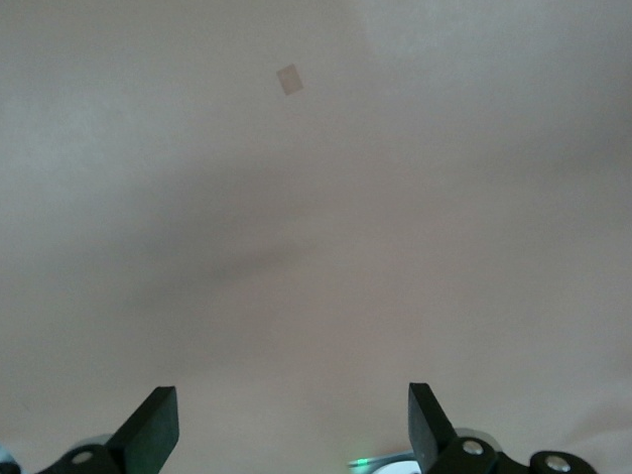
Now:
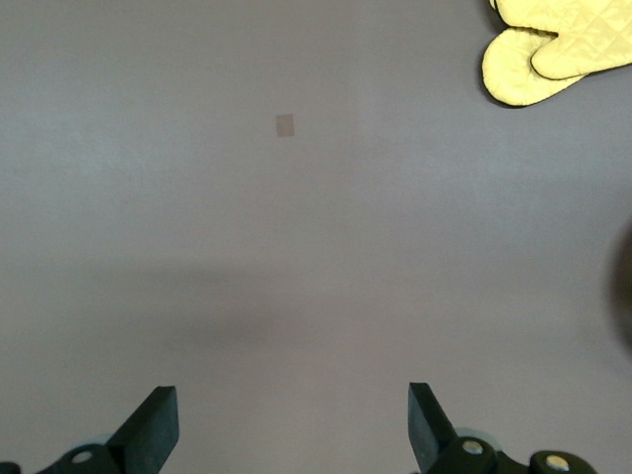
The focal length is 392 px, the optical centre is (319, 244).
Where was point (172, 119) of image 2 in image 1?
[169, 115]
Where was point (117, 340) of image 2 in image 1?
[206, 339]
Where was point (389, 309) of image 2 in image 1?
[453, 231]
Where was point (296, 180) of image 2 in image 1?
[321, 135]
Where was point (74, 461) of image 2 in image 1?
on the gripper
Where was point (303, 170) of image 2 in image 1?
[326, 122]
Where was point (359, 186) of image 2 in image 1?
[389, 118]
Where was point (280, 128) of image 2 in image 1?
[286, 84]
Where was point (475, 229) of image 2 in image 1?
[524, 123]
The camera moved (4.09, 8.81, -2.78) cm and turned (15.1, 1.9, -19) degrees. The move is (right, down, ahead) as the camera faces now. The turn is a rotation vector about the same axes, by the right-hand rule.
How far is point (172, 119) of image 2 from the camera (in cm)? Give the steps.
Match in image 1: (169, 115)
Lens distortion: small
With the camera's turn undone = (169, 115) rotated by (-15.1, -1.9, 19) degrees = (196, 179)
Parallax in y = 179 - 119 = 60 px
Pixels from centre = 179 - 244 = -65 px
Depth = (focal length * move down - pixels from centre * move ahead) / parallax = (392 * 8.81 - (-65) * (-2.78)) / 60 = (3453.52 - 180.7) / 60 = 3272.82 / 60 = 54.5 cm
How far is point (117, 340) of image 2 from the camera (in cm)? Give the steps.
Match in image 1: (206, 339)
Lens distortion: small
With the camera's turn undone = (206, 339) rotated by (-15.1, -1.9, 19) degrees = (135, 407)
Parallax in y = 407 - 340 = 67 px
Pixels from centre = 407 - 244 = 163 px
Depth = (focal length * move down - pixels from centre * move ahead) / parallax = (392 * 8.81 - 163 * (-2.78)) / 67 = (3453.52 - (-453.14)) / 67 = 3906.66 / 67 = 58.3 cm
